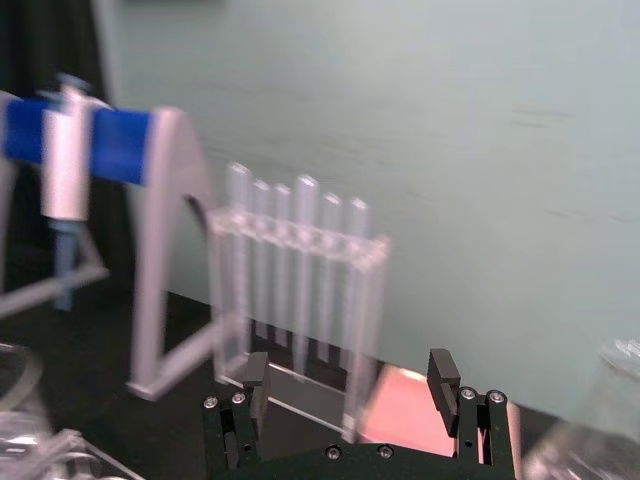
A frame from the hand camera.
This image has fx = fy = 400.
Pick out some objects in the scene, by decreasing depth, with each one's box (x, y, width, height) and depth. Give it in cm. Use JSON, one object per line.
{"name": "blue and white pipette stand", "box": [0, 77, 226, 323], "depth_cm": 37.9}
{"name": "white pipette", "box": [42, 74, 58, 237], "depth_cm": 37.3}
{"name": "clear test tube", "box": [228, 163, 24, 190], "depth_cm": 34.5}
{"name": "pink box", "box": [361, 365, 159, 113], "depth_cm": 33.1}
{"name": "clear glass beaker", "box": [523, 340, 117, 140], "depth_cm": 25.7}

